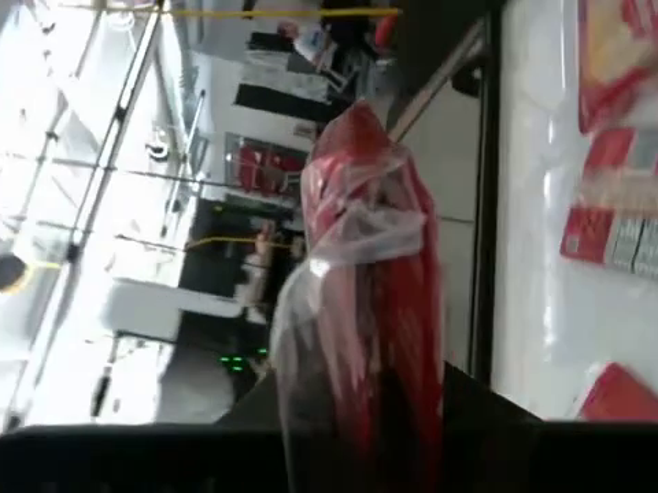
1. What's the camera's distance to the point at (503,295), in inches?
17.7 in
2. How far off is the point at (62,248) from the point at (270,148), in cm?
230.6 cm
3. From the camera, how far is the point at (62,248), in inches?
122.2 in
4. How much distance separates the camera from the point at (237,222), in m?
2.572 m
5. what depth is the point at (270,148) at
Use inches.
184.8 in
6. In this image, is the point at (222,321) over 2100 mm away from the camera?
yes
